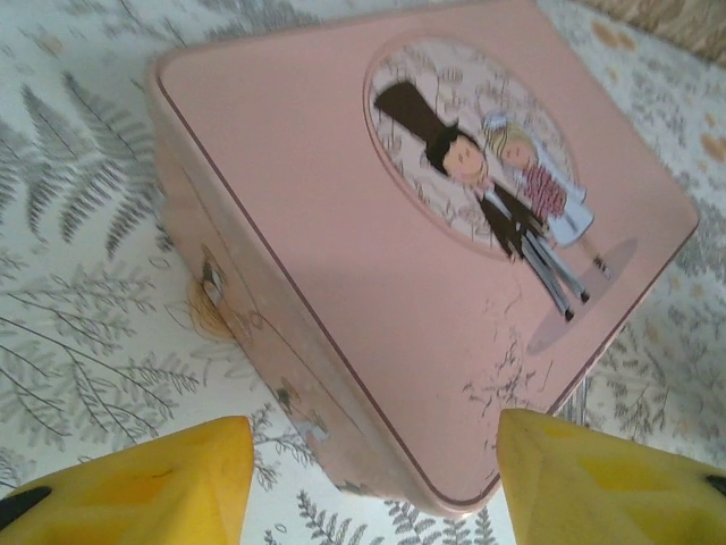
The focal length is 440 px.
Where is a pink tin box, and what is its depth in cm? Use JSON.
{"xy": [420, 215], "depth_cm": 16.5}
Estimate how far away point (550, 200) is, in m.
0.202
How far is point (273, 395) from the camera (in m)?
0.202
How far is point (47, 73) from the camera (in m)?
0.215
